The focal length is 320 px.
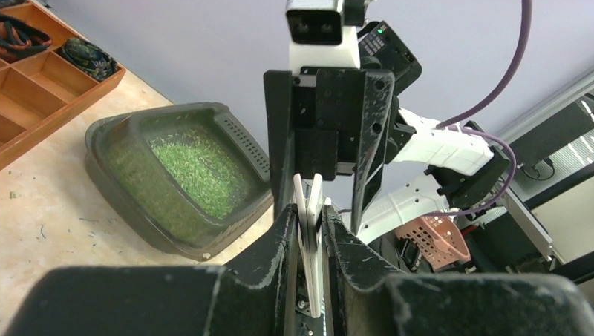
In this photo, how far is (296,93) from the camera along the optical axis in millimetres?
274

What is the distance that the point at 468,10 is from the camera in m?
0.670

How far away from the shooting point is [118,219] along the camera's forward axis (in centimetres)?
48.8

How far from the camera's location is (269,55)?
29.91 inches

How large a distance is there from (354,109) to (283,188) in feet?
0.293

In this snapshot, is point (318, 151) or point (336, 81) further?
point (318, 151)

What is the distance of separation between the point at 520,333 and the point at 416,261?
101.2 centimetres

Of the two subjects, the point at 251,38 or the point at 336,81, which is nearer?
the point at 336,81

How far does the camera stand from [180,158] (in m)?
0.653

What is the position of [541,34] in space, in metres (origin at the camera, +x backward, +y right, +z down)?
(-0.684, 0.543, -0.297)

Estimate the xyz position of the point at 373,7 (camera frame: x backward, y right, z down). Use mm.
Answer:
(-682, 165, -346)

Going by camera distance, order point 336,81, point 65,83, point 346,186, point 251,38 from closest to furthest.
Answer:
point 336,81, point 65,83, point 251,38, point 346,186

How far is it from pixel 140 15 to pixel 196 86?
0.191 meters

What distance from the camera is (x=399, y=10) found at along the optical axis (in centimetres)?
68.2

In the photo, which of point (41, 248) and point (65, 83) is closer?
point (41, 248)

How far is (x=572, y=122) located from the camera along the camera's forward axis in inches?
33.33

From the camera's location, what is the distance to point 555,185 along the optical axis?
3.664 m

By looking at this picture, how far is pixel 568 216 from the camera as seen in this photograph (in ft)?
11.476

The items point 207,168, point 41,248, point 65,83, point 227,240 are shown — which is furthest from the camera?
point 207,168

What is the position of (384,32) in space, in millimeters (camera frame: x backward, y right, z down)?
(-312, 87, -134)

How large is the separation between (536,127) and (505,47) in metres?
0.295

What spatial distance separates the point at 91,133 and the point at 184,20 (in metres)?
0.387

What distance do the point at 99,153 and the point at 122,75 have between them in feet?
0.844
